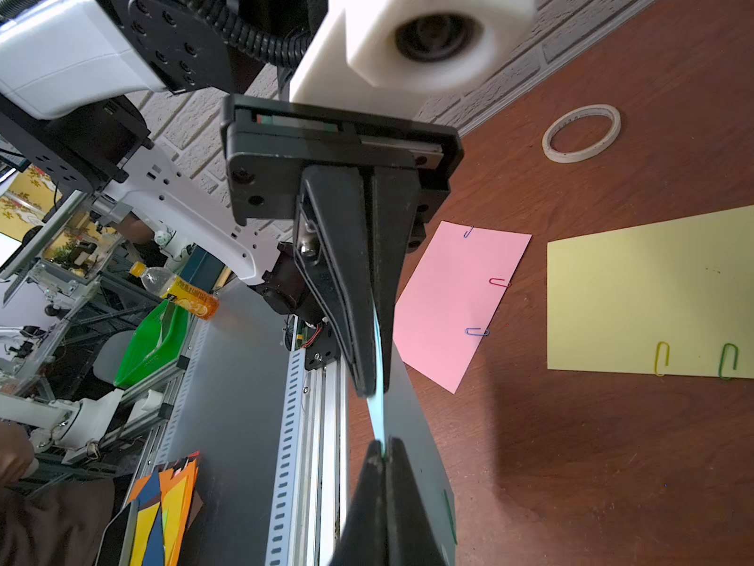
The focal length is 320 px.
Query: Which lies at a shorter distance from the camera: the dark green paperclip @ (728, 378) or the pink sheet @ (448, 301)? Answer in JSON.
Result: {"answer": "dark green paperclip"}
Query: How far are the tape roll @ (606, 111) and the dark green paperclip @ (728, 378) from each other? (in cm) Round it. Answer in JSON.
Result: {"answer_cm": 34}
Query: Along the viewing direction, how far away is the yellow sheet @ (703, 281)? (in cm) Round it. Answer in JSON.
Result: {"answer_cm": 28}
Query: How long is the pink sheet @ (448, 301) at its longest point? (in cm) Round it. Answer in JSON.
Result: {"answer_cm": 21}
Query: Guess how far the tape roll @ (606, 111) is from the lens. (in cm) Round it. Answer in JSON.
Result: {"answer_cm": 43}
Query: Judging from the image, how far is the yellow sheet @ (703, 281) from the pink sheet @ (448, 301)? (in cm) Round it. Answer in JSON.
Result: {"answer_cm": 25}
